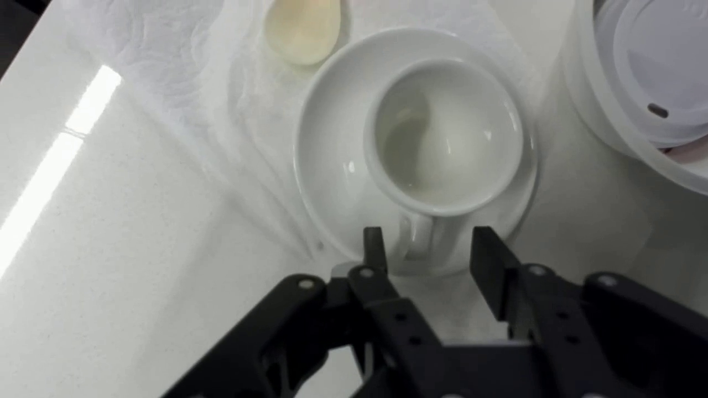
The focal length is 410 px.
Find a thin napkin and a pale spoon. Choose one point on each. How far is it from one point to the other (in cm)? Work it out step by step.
Thin napkin: at (166, 72), depth ≈ 19.5 cm
Pale spoon: at (303, 30), depth ≈ 19.9 cm
Difference in the image plane ≈ 6.9 cm
Depth difference = 19.9 - 19.5 = 0.4 cm
Total distance = √(difference in the image plane² + depth difference²) = √(6.9² + 0.4²) = 6.9 cm
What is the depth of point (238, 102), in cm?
19.8
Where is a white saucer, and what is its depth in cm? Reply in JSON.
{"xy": [332, 161], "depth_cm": 19.3}
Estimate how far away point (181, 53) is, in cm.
19.6
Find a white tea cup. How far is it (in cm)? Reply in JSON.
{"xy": [451, 149], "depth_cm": 20.3}
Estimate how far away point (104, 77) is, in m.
0.19
